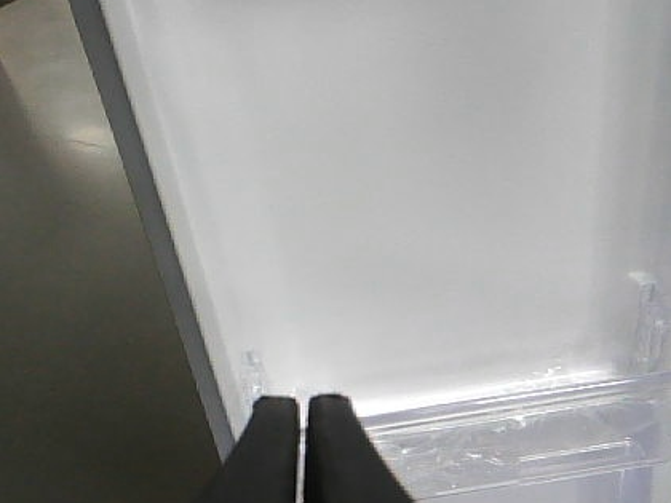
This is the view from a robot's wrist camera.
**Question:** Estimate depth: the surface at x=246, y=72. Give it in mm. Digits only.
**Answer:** 418

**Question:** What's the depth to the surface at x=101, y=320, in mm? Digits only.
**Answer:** 1889

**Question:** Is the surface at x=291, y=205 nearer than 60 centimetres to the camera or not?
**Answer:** Yes

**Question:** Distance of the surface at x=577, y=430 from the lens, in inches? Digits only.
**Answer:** 19.7

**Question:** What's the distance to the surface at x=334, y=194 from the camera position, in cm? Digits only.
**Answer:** 46.7

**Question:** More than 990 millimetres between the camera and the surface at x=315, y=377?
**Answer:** No

